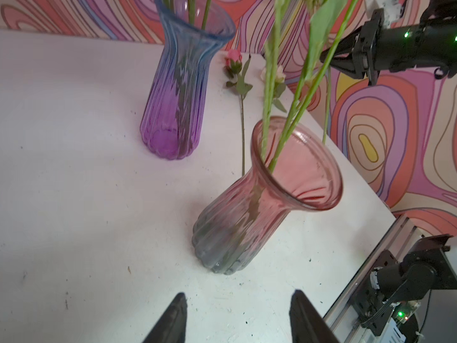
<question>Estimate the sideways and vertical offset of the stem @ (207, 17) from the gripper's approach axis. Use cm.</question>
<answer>left: 3.6, up: 14.6</answer>
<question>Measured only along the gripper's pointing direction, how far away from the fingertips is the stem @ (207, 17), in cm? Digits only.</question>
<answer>27.7</answer>
